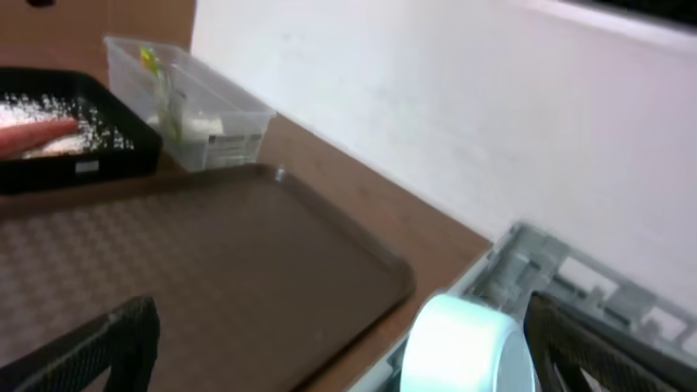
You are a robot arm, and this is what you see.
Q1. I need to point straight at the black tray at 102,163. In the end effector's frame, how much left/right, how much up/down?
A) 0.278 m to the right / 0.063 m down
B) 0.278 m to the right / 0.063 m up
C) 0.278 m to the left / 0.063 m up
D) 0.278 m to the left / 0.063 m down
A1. D) 0.278 m to the left / 0.063 m down

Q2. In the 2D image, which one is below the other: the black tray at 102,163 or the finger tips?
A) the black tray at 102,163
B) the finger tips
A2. B) the finger tips

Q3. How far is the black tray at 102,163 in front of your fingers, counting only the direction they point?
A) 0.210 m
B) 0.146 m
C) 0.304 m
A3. C) 0.304 m

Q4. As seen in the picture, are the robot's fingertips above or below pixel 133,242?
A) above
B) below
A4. B) below

